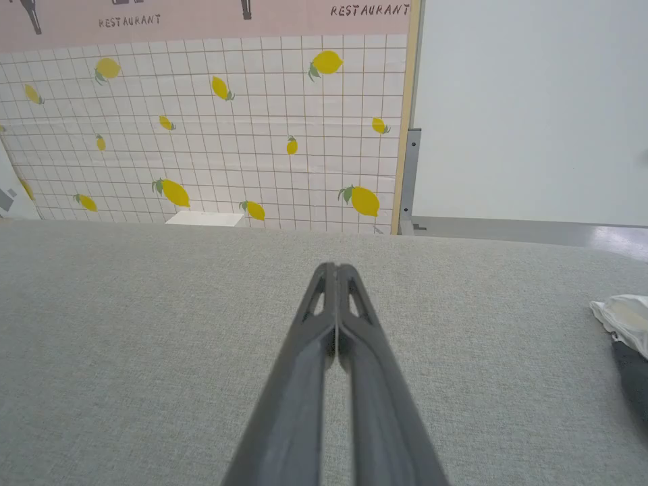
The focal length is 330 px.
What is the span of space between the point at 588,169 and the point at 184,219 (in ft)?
4.094

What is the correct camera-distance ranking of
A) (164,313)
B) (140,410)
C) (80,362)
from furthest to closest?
(164,313), (80,362), (140,410)

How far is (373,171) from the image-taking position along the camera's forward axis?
91.5 cm

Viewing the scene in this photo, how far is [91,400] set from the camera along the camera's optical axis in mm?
241

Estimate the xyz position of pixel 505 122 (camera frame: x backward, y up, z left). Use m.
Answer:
(-0.959, 0.352, -0.530)

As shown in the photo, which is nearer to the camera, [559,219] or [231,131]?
[231,131]

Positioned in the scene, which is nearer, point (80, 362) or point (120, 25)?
point (80, 362)

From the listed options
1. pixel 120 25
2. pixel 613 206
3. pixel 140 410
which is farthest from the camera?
pixel 613 206

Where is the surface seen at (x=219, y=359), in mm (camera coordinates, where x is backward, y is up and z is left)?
(-271, -96, 85)

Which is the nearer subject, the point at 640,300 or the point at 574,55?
the point at 640,300

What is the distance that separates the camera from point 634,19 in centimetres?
78.5

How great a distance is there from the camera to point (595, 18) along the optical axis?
0.800 m

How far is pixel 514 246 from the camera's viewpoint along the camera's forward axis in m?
0.446

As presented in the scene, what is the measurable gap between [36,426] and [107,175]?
40.65 inches

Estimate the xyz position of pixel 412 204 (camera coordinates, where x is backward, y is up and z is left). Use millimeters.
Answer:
(-1129, 131, -303)

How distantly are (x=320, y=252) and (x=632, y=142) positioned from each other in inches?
42.40

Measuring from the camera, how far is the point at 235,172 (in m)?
0.986

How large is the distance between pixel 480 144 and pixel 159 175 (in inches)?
39.12

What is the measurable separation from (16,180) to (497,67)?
1.592 metres

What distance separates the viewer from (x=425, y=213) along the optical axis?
114.1cm

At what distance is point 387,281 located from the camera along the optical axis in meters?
0.359

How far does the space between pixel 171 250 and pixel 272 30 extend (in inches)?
24.97

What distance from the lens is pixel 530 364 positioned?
0.260m
